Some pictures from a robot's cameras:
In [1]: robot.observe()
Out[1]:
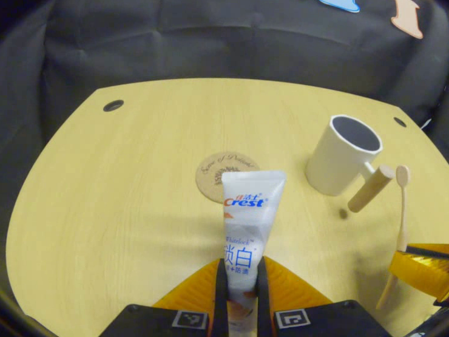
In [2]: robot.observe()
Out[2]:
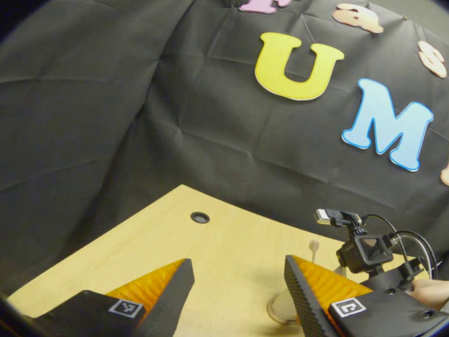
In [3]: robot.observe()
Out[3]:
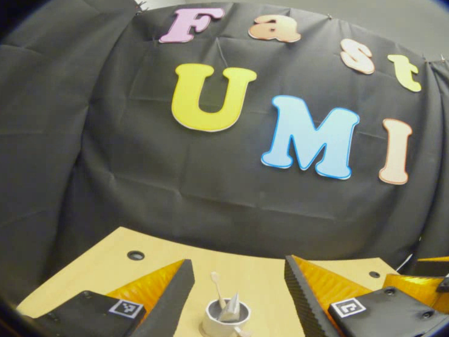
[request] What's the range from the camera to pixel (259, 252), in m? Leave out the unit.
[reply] 0.809
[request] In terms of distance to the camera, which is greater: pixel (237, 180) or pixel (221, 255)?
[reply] pixel (237, 180)
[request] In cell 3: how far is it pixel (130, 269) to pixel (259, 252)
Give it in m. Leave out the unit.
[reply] 0.577
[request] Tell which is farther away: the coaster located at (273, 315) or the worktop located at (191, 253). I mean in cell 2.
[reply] worktop
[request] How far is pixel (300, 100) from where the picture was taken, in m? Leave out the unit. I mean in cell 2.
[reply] 0.704
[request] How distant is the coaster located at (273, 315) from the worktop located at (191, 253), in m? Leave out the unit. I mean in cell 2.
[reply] 0.257
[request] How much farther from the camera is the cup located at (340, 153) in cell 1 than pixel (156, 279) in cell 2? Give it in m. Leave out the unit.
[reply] 0.098
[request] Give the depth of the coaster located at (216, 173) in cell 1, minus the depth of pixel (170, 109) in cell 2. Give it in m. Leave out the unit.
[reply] -0.599
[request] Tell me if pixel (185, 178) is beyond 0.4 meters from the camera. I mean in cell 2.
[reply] yes
